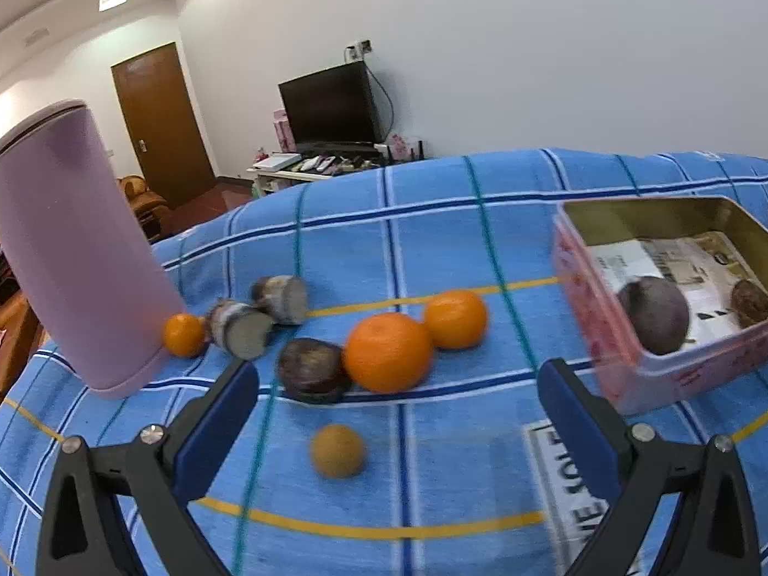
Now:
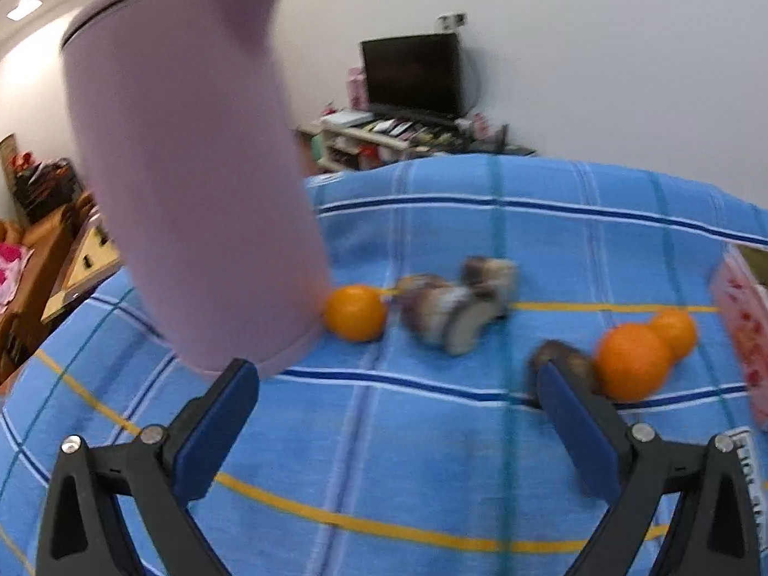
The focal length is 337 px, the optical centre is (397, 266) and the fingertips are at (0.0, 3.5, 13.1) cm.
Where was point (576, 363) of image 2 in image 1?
[312, 355]
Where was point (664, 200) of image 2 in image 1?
[480, 180]
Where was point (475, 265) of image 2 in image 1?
[260, 284]
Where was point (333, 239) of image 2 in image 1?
[190, 282]
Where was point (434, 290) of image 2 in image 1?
[219, 309]
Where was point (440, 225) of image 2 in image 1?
[257, 255]
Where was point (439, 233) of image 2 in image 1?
[257, 261]
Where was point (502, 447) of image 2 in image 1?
[258, 432]
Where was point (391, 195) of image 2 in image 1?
[224, 238]
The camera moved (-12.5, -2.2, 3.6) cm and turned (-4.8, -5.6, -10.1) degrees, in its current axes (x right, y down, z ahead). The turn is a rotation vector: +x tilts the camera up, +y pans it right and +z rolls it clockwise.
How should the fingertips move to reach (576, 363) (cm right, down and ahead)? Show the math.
In image 1: (312, 355)
Lens distortion: too large to triangulate
Estimated depth ~ 14.7 cm
Right of the camera ~ 9.0 cm
Down from the camera ~ 4.9 cm
From the fingertips = (right, down, depth) - fingertips = (9.0, 4.9, 14.7) - (0.0, 3.5, 13.1) = (9.0, 1.4, 1.6) cm
Between the fingers? no
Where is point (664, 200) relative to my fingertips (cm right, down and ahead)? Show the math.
In image 1: (480, 180)
Lens distortion: too large to triangulate
Estimated depth ~ 22.3 cm
Right of the camera ~ 23.5 cm
Down from the camera ~ -5.8 cm
From the fingertips = (right, down, depth) - fingertips = (23.5, -5.8, 22.3) - (0.0, 3.5, 13.1) = (23.5, -9.3, 9.2) cm
Between the fingers? no
